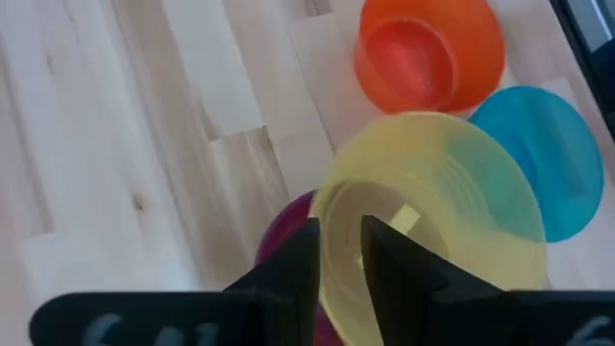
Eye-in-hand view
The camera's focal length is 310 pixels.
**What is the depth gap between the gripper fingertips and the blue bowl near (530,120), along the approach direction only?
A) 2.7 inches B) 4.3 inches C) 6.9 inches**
C

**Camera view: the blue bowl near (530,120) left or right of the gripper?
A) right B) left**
A

